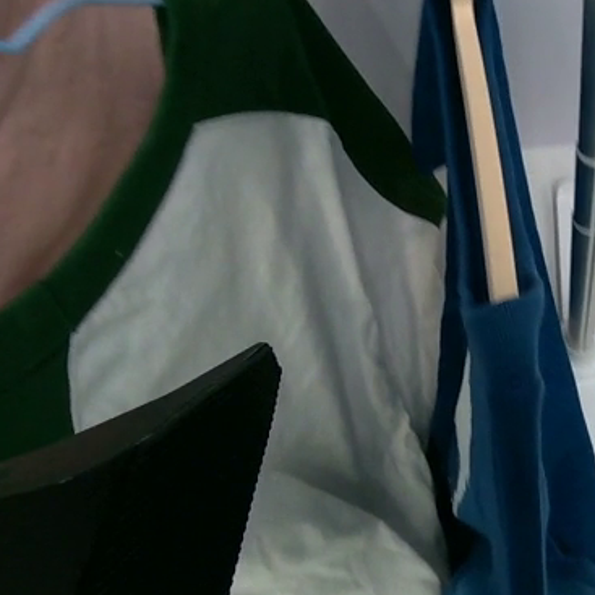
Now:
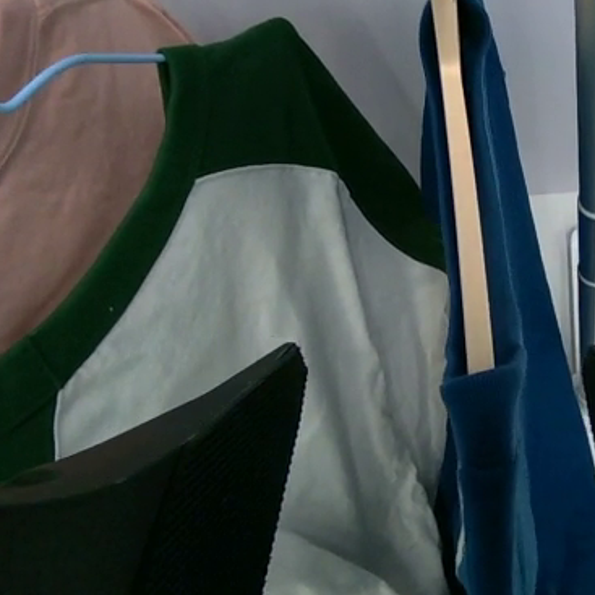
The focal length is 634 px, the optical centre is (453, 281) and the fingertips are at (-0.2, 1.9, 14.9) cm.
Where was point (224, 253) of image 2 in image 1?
[224, 201]
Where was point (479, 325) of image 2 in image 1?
[504, 254]
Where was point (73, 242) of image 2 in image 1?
[73, 189]
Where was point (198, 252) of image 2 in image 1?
[199, 199]
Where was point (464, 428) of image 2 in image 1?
[486, 357]
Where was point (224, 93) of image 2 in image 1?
[221, 38]
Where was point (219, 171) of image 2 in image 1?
[216, 118]
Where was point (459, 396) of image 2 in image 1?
[480, 326]
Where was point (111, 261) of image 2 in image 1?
[116, 207]
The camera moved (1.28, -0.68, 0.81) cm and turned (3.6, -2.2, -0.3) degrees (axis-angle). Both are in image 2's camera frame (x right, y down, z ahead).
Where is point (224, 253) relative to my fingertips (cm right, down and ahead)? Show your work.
In image 1: (224, 201)
Lens distortion: small
Corrected for the turn = (224, 201) rotated by (-3.6, 2.2, 0.3) degrees = (253, 241)
Disparity in x = 253 - 224 = 29 px
Pixels from centre = 253 - 453 = -200 px
Depth = (focal length · move right - pixels from centre · move ahead) / disparity = (634 · 1.28 - (-200) · 0.81) / 29 = (811.52 - (-162)) / 29 = 973.52 / 29 = 33.6 cm
Right of the camera = (x - centre x) · depth / focal length = (224 - 453) · 33.6 / 634 = -12.1 cm
Down from the camera = (y - centre y) · depth / focal length = (253 - 281) · 33.6 / 634 = -1.5 cm
From the fingertips = (right, down, depth) - fingertips = (-12.1, -1.5, 33.6) - (-0.2, 1.9, 14.9) = (-11.9, -3.4, 18.7) cm
Between the fingers? no
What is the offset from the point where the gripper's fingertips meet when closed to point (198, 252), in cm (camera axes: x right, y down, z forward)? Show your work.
In image 1: (199, 199)
Lens distortion: small
Corrected for the turn = (199, 199) rotated by (-3.6, 2.2, 0.3) degrees = (229, 239)
Disparity in x = 229 - 198 = 31 px
Pixels from centre = 229 - 453 = -224 px
Depth = (focal length · move right - pixels from centre · move ahead) / disparity = (634 · 1.28 - (-224) · 0.81) / 31 = (811.52 - (-181.44)) / 31 = 992.96 / 31 = 32.0 cm
Right of the camera = (x - centre x) · depth / focal length = (198 - 453) · 32.0 / 634 = -12.9 cm
Down from the camera = (y - centre y) · depth / focal length = (252 - 281) · 32.0 / 634 = -1.5 cm
From the fingertips = (right, down, depth) - fingertips = (-12.9, -1.5, 32.0) - (-0.2, 1.9, 14.9) = (-12.7, -3.4, 17.1) cm
Between the fingers? no
